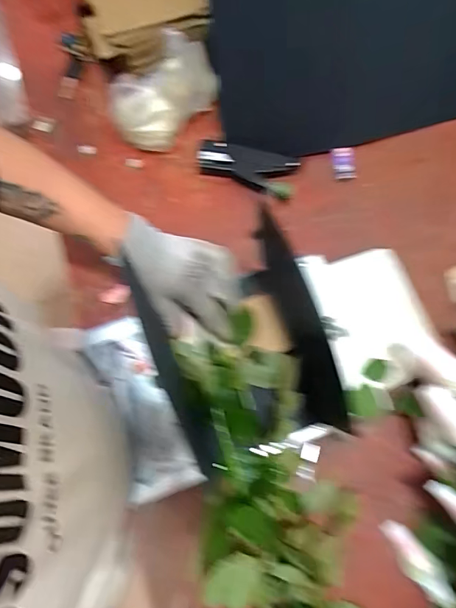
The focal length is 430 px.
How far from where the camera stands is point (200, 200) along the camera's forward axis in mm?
646

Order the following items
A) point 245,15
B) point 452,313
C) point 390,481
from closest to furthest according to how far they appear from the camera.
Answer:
point 390,481, point 452,313, point 245,15

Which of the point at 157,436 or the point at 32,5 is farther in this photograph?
the point at 32,5

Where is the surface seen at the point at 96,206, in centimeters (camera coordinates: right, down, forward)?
(-13.4, -9.8, 42.9)

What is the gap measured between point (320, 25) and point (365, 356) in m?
0.56

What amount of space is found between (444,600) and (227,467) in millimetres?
268

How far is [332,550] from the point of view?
1.612 ft

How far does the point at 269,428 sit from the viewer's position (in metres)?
0.49

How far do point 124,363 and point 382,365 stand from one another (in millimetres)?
332

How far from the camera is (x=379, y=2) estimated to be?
27.07 inches

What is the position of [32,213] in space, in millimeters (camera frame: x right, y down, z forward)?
(-192, -89, 415)

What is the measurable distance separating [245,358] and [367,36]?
62.7 centimetres

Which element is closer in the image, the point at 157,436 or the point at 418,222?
the point at 157,436

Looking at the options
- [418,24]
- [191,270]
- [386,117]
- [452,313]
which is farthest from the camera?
[386,117]

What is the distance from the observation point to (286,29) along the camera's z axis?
2.326 feet

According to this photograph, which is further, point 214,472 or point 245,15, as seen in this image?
point 245,15

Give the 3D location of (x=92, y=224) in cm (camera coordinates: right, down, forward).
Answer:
(-13.7, -8.0, 42.9)

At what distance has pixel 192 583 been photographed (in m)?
0.52

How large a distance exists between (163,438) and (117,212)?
284mm

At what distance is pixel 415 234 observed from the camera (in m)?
0.63

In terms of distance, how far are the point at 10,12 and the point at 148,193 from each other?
0.45 metres

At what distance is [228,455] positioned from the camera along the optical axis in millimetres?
519

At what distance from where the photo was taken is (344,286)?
0.58 metres
